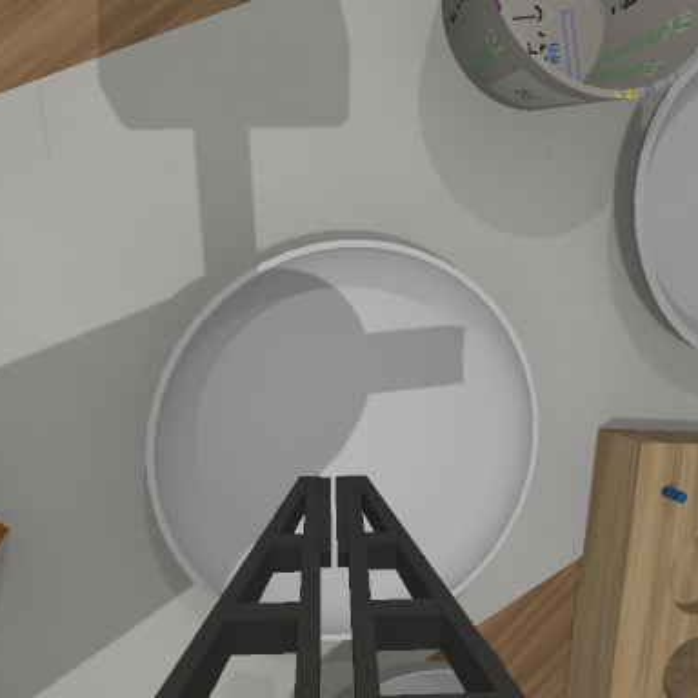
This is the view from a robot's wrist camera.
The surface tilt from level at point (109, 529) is 0 deg.
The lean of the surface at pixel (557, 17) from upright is 90 deg.
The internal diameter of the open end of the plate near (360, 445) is 5.9 in.
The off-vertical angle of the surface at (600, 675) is 0 deg.
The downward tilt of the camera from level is 73 deg.
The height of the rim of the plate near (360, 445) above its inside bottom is 0.7 in.
